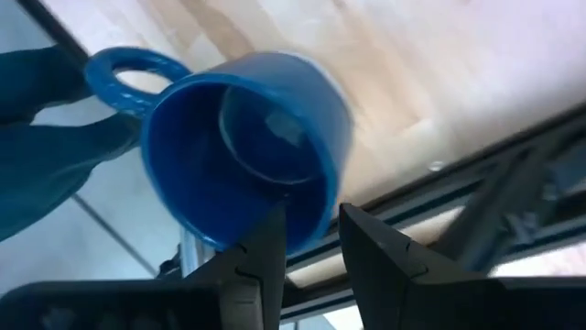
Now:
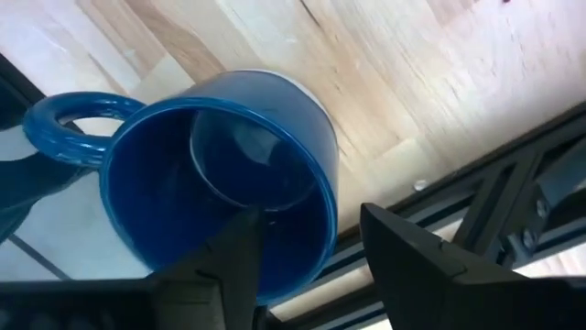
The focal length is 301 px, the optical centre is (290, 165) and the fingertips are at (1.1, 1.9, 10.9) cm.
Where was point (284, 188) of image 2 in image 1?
[299, 165]
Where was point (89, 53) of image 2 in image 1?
[138, 33]
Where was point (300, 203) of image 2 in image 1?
[311, 181]
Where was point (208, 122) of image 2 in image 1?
[236, 97]
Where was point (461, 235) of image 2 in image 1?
[461, 220]
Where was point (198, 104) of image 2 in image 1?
[224, 81]
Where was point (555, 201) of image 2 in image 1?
[567, 187]
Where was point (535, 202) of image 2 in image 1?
[541, 188]
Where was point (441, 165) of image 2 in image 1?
[458, 147]
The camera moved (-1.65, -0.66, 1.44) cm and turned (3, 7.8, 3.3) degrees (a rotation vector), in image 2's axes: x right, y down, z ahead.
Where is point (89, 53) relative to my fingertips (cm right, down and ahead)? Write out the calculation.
In image 1: (138, 33)
Lens distortion: small
With the camera's turn undone = (138, 33) rotated by (-3, -7.8, -3.3) degrees = (79, 52)
Disparity in x = 79 − 89 = -10 px
Pixels from centre = 79 − 290 = -211 px
Depth = (focal length × move right − pixels from centre × move ahead) / disparity = (301 × (-1.65) − (-211) × 1.44) / (-10) = (-496.65 − (-303.84)) / (-10) = -192.81 / (-10) = 19.3 cm
Right of the camera ≈ -13.1 cm
Down from the camera ≈ -7.3 cm
From the fingertips = (right, down, depth) − fingertips = (-13.1, -7.3, 19.3) − (1.1, 1.9, 10.9) = (-14.2, -9.2, 8.4) cm
If I closed now, would that point be between the fingertips? no
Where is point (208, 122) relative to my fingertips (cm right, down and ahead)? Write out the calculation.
In image 1: (236, 97)
Lens distortion: small
With the camera's turn undone = (236, 97) rotated by (-3, -7.8, -3.3) degrees = (190, 116)
Disparity in x = 190 − 208 = -18 px
Pixels from centre = 190 − 290 = -100 px
Depth = (focal length × move right − pixels from centre × move ahead) / disparity = (301 × (-1.65) − (-100) × 1.44) / (-18) = (-496.65 − (-144)) / (-18) = -352.65 / (-18) = 19.6 cm
Right of the camera = (x − centre x) × depth / focal length = (208 − 290) × 19.6 / 301 = -5.3 cm
Down from the camera = (y − centre y) × depth / focal length = (122 − 165) × 19.6 / 301 = -2.8 cm
From the fingertips = (right, down, depth) − fingertips = (-5.3, -2.8, 19.6) − (1.1, 1.9, 10.9) = (-6.4, -4.7, 8.7) cm
If I closed now, would that point be between the fingertips? no
